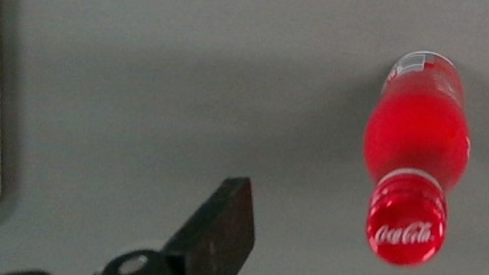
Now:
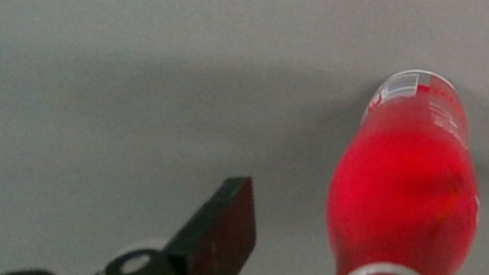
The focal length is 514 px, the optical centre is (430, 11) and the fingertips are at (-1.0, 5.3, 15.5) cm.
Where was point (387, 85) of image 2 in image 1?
[400, 63]
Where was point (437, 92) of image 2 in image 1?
[440, 68]
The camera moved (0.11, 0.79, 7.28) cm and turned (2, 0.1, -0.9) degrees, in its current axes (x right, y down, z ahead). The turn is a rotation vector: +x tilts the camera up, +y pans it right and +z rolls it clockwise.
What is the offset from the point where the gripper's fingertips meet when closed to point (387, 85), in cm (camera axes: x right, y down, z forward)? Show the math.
In image 1: (400, 63)
Lens distortion: small
With the camera's turn undone = (400, 63) rotated by (-2, -0.1, 0.9) degrees = (398, 81)
Parallax in x = 398 − 387 = 11 px
Pixels from centre = 398 − 430 = -32 px
Depth = (focal length × move right − pixels from centre × move ahead) ÷ parallax = (514 × 0.11 − (-32) × 7.28) ÷ 11 = (56.54 − (-232.96)) ÷ 11 = 289.5 ÷ 11 = 26.3 cm
Right of the camera = (x − centre x) × depth ÷ focal length = (387 − 430) × 26.3 ÷ 514 = -2.2 cm
Down from the camera = (y − centre y) × depth ÷ focal length = (85 − 11) × 26.3 ÷ 514 = 3.8 cm
Offset = (right, down, depth) − fingertips = (-2.2, 3.8, 26.3) − (-1.0, 5.3, 15.5) = (-1.2, -1.5, 10.8) cm
Between the fingers? no
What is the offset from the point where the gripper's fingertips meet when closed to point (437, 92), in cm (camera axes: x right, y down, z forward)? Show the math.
In image 1: (440, 68)
Lens distortion: small
With the camera's turn undone = (440, 68) rotated by (-2, -0.1, 0.9) degrees = (438, 86)
Parallax in y = 86 − 92 = -6 px, too small to triangulate
Estimated depth ≈ 25.1 cm
Right of the camera = (x − centre x) × depth ÷ focal length = (437 − 430) × 25.1 ÷ 514 = 0.3 cm
Down from the camera = (y − centre y) × depth ÷ focal length = (92 − 11) × 25.1 ÷ 514 = 4.0 cm
Offset = (right, down, depth) − fingertips = (0.3, 4.0, 25.1) − (-1.0, 5.3, 15.5) = (1.3, -1.3, 9.6) cm
Between the fingers? no
